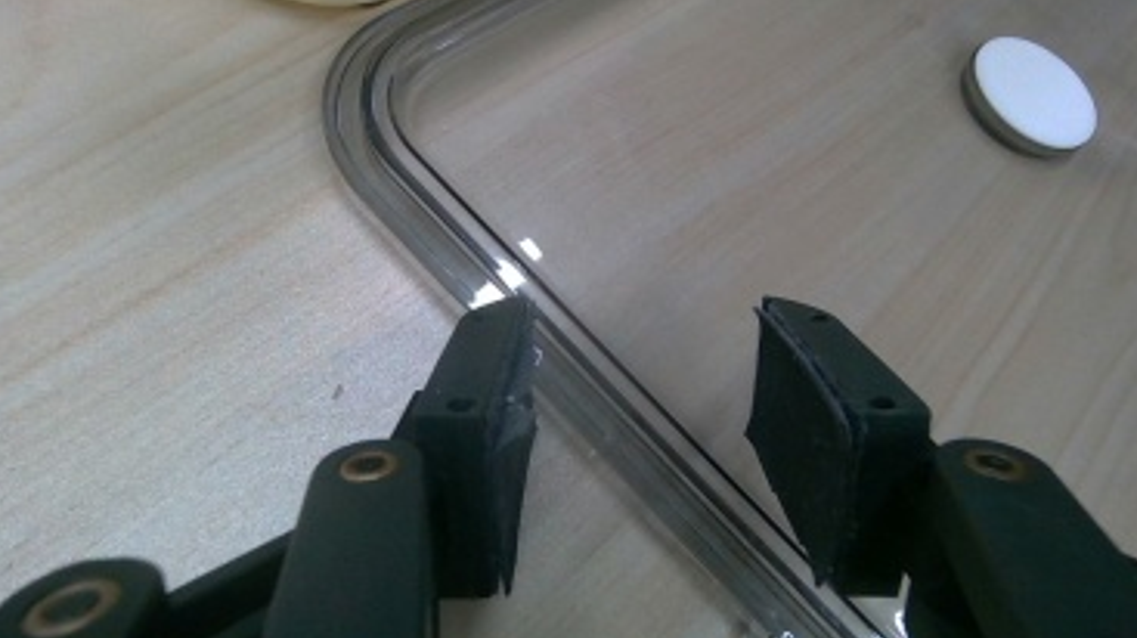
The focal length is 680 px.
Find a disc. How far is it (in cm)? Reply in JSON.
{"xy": [1030, 91], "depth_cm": 17.2}
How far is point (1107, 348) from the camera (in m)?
0.15
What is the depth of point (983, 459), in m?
0.07
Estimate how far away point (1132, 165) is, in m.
0.18
